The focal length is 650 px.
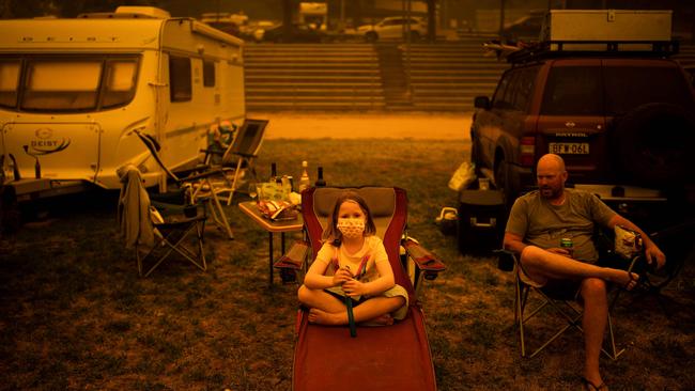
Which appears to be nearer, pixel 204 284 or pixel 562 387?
pixel 562 387

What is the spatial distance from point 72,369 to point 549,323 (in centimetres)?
330

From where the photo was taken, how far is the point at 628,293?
5.39 m

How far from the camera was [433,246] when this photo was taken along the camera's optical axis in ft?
22.3

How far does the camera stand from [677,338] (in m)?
4.52

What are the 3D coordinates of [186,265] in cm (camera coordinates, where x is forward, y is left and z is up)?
(628, 155, -68)

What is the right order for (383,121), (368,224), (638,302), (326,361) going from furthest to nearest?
1. (383,121)
2. (638,302)
3. (368,224)
4. (326,361)

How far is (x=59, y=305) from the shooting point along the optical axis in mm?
5219

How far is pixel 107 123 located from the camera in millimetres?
8172

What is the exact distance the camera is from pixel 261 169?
38.9 feet

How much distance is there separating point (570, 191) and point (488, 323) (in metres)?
1.14

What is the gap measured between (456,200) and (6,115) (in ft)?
19.6

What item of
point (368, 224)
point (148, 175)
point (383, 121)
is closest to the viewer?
point (368, 224)

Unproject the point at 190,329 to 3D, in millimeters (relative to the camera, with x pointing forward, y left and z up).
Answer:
(4770, 1148, -983)

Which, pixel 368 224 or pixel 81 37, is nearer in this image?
pixel 368 224

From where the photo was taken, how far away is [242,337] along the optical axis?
4.64 metres

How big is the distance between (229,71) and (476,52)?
1955 cm

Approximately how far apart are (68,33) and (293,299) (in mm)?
5415

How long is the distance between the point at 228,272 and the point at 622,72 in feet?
13.7

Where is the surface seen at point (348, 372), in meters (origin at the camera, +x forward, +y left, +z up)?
(3.22, 0.00, -0.88)

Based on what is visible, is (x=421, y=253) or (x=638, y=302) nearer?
(x=421, y=253)

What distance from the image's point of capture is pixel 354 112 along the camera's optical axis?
23.9m

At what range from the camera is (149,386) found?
154 inches
